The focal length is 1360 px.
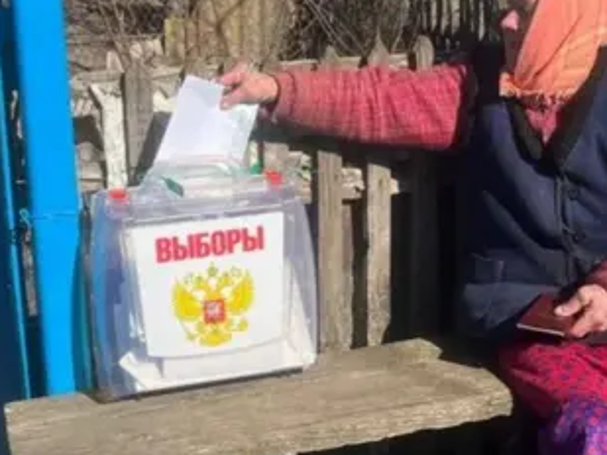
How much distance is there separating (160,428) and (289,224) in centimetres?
52

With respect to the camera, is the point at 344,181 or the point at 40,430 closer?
the point at 40,430

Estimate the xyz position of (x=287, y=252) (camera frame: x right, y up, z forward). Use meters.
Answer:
(-0.03, -0.05, 2.97)

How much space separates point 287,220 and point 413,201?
0.55m

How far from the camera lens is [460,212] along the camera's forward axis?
326cm

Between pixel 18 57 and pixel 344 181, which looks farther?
pixel 344 181

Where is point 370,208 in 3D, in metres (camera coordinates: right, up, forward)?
(0.16, 0.05, 3.35)

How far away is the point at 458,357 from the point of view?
125 inches

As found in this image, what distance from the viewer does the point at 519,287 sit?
305cm

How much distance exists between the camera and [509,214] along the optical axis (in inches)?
120

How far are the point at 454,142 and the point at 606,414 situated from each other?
75 cm

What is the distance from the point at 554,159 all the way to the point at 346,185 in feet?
1.84

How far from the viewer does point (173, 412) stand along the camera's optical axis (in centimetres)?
285

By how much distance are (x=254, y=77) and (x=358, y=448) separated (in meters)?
1.06

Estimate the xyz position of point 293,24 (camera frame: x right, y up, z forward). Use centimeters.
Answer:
(-5, 107, 714)

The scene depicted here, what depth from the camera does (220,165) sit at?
2.99 m

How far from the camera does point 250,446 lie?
2728mm

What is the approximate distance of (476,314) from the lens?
10.1ft

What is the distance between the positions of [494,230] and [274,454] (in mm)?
749

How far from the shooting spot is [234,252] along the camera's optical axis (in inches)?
113
